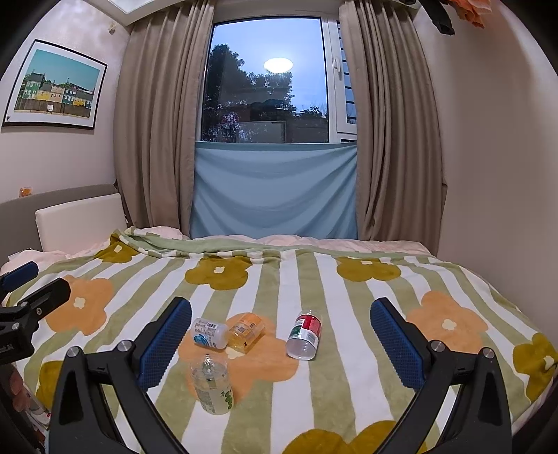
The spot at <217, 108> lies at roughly 48.1 in from the camera.
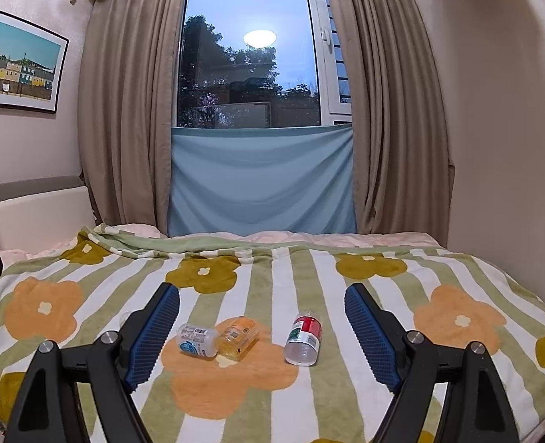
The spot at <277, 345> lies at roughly 18.4 in from the camera.
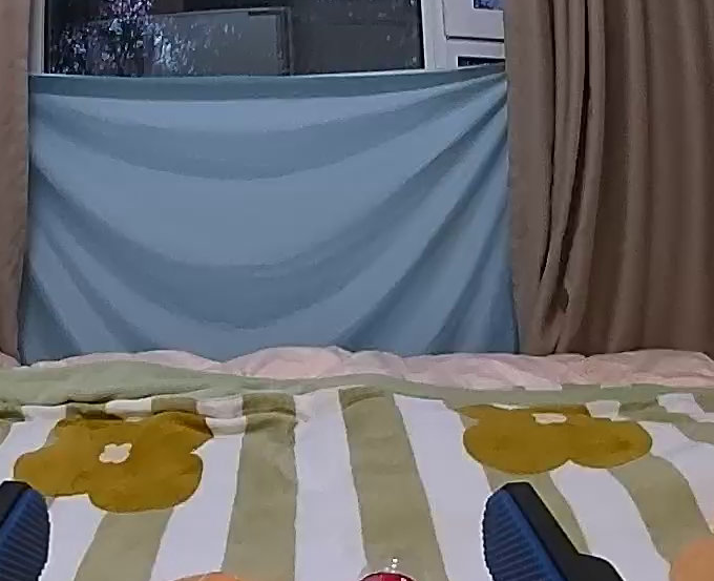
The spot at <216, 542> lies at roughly 23.9 in from the camera.
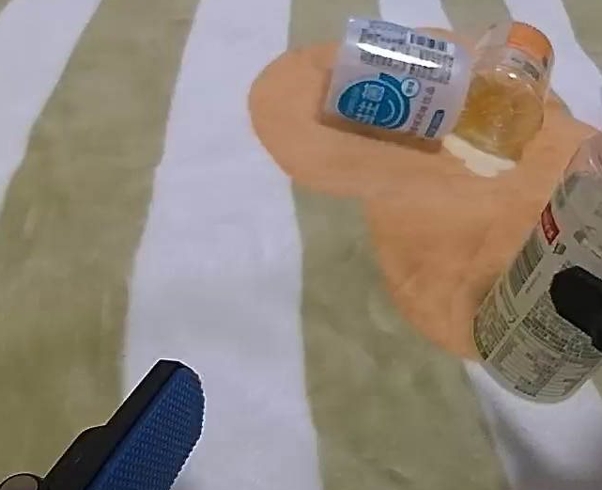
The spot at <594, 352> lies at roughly 8.1 in from the camera.
